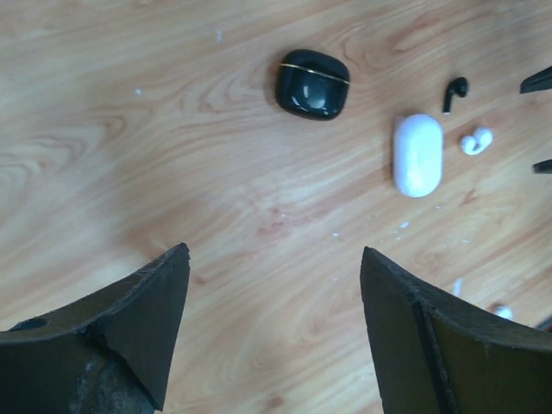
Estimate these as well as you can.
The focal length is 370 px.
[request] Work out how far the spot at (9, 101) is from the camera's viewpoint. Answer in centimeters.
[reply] 21.8 cm
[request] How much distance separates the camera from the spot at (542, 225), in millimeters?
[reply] 400 mm
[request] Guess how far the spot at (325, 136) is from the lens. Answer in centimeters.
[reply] 29.1 cm
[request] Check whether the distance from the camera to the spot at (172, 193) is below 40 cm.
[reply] yes
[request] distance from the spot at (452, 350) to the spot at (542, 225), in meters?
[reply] 0.415 m
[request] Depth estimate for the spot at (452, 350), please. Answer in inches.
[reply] 2.8 in
